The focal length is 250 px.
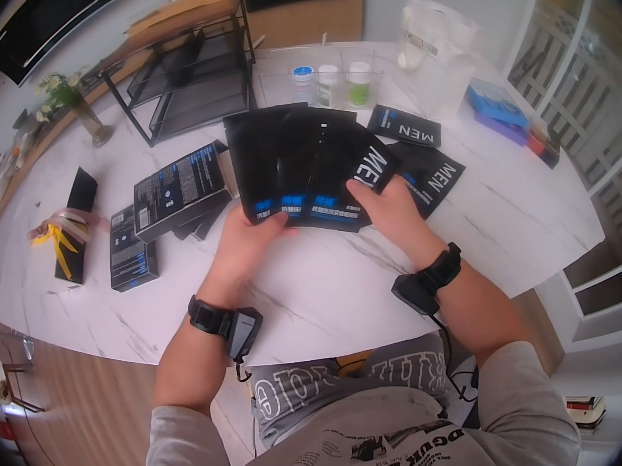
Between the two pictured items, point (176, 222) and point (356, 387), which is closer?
point (176, 222)

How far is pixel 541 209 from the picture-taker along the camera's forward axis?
0.39m

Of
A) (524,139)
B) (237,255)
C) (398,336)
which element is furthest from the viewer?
(524,139)

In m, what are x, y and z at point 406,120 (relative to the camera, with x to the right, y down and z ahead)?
(0.216, -0.255, 0.492)

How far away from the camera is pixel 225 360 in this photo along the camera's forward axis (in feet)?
1.00

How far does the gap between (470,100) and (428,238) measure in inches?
19.75

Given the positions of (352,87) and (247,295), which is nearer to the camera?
(247,295)

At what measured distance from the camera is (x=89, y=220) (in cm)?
45.0

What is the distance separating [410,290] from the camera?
11.65 inches

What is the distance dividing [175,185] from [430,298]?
0.41m

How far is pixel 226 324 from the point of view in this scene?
0.29 meters

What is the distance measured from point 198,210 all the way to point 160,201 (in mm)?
72

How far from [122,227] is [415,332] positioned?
56.9 cm

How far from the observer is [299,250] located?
38.4 centimetres

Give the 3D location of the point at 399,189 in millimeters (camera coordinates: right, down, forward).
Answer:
(110, -53, 293)

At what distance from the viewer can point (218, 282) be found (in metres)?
0.29

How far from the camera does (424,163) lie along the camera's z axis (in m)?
0.44

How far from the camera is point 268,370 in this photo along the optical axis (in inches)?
20.77

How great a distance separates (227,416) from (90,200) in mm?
1177

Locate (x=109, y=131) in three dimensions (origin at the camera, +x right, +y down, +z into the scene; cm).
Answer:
(-68.3, -33.6, 57.7)

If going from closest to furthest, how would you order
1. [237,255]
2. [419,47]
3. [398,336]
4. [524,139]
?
1. [237,255]
2. [398,336]
3. [419,47]
4. [524,139]

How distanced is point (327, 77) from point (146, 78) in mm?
484
